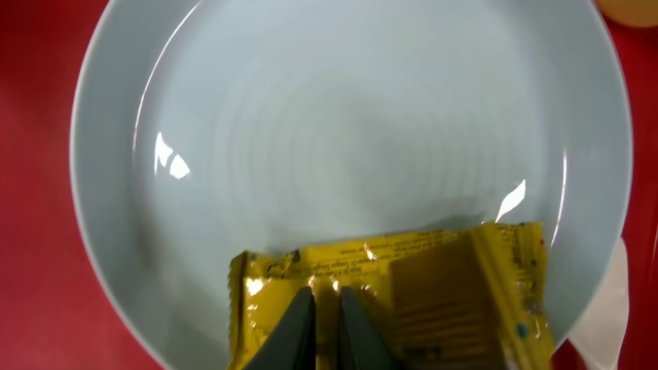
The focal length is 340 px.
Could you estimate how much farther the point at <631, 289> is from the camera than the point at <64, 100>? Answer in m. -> 0.033 m
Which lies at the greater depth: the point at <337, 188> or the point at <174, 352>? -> The point at <337, 188>
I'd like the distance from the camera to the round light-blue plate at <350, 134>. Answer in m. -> 0.126 m
